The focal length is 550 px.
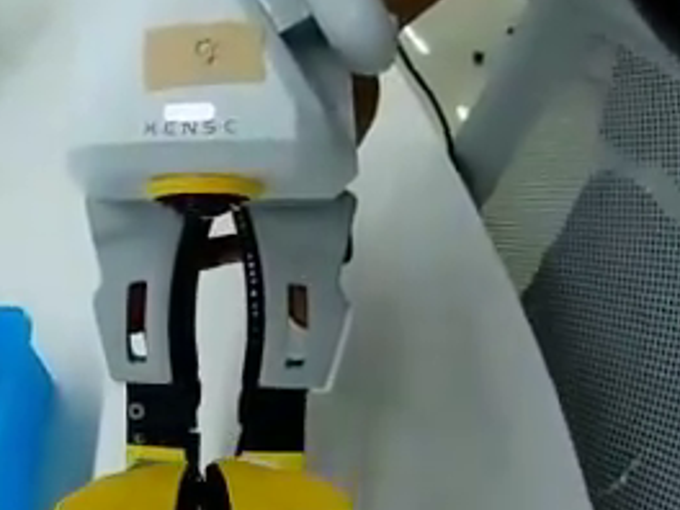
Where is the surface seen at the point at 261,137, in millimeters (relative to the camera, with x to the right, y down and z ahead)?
(-15, -23, 104)

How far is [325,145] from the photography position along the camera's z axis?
0.387 feet

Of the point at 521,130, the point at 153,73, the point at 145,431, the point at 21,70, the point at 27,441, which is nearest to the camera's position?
the point at 153,73

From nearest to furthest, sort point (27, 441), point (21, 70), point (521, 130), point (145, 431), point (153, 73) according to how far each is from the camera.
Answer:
point (153, 73) < point (145, 431) < point (27, 441) < point (521, 130) < point (21, 70)

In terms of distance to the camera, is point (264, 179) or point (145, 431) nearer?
point (264, 179)

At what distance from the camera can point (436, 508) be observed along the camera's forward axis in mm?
220

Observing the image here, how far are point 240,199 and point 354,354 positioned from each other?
16.9cm

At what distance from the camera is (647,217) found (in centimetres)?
27.5

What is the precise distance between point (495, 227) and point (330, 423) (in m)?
0.214

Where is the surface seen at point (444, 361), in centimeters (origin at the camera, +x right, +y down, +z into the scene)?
(5.5, 5.4, 27.3)

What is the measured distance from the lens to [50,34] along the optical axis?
53.7cm

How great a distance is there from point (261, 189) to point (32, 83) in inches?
18.39

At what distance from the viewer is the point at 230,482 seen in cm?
10.1

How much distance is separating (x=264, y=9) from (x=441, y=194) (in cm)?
26.1

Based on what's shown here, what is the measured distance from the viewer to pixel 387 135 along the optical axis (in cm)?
40.1

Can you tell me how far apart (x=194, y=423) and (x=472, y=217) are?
0.231 m

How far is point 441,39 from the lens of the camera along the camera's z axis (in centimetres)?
217.7

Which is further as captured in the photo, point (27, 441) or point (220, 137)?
point (27, 441)

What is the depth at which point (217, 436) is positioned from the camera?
0.781 feet

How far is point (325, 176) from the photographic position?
13.1cm

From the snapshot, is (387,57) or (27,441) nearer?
(387,57)

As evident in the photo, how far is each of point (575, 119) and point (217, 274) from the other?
24.8 cm

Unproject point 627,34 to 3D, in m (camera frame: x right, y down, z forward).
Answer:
(0.177, -0.120, 0.269)
